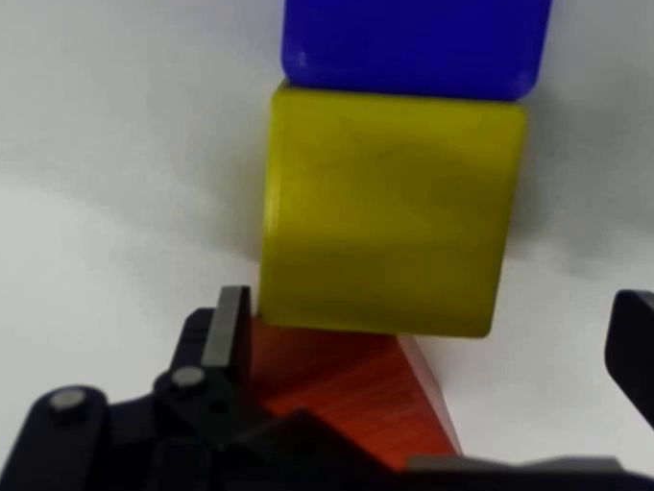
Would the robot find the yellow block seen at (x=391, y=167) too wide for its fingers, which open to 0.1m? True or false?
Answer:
false
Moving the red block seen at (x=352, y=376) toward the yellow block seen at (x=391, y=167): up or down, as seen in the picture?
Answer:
up
